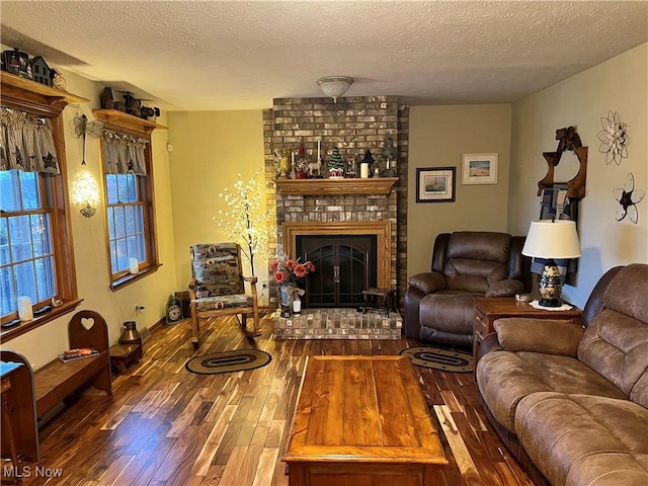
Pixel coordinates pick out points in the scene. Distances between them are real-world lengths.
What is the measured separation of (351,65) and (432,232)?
2.70 m

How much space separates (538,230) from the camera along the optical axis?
3.38 metres

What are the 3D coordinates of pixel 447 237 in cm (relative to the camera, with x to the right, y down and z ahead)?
(135, -6, 512)

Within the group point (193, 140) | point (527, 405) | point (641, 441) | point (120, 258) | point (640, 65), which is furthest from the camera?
point (193, 140)

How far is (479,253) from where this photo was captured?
191 inches

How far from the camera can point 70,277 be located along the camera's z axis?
3.54 m

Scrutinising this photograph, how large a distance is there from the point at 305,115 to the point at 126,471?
366 cm

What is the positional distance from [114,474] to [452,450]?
190cm

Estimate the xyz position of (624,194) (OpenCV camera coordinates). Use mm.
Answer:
(2052, -329, 3199)

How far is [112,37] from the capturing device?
269 cm

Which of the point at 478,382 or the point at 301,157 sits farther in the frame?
the point at 301,157

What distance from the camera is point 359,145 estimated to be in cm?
502

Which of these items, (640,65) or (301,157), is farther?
(301,157)

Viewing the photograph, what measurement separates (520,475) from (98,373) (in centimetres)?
289

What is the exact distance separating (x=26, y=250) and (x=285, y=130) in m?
2.74

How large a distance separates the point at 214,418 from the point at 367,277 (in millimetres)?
2492

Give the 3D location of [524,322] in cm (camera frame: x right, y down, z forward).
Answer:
(133, 53, 310)

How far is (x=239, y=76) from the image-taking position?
373 centimetres

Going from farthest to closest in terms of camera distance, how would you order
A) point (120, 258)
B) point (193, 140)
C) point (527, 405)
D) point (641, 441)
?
1. point (193, 140)
2. point (120, 258)
3. point (527, 405)
4. point (641, 441)

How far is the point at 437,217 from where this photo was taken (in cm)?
555

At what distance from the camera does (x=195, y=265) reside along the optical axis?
4.92m

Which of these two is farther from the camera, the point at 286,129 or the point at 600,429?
the point at 286,129

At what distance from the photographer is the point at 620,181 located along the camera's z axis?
3.25 m
